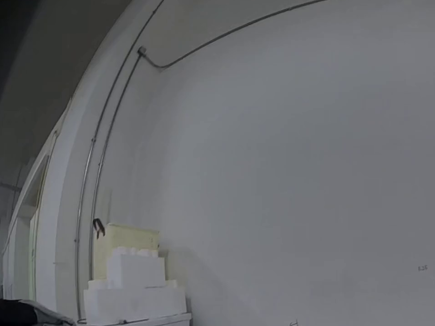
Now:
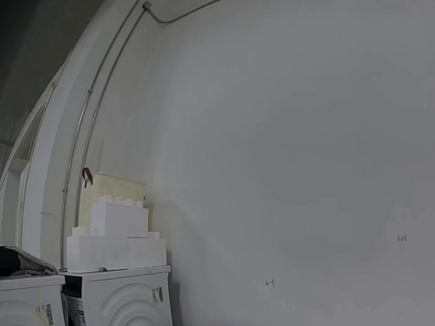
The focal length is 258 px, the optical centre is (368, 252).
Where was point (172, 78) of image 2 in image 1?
[174, 124]
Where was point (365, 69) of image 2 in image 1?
[365, 100]
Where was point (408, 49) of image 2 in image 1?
[405, 75]
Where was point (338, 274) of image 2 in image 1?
[362, 310]
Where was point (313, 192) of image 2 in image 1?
[329, 230]
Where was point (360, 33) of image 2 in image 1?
[355, 64]
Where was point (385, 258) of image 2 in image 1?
[407, 289]
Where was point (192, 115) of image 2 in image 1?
[198, 160]
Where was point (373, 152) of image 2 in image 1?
[384, 185]
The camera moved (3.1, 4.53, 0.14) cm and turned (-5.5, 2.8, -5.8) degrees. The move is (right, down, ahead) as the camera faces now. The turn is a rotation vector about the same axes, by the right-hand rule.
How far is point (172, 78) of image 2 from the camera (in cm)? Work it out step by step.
Match in image 1: (174, 124)
Lens distortion: too large to triangulate
Depth by eye ≈ 126.0 cm
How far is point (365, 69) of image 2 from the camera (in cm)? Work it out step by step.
Match in image 1: (365, 100)
Lens distortion: too large to triangulate
Depth by eye ≈ 116.3 cm
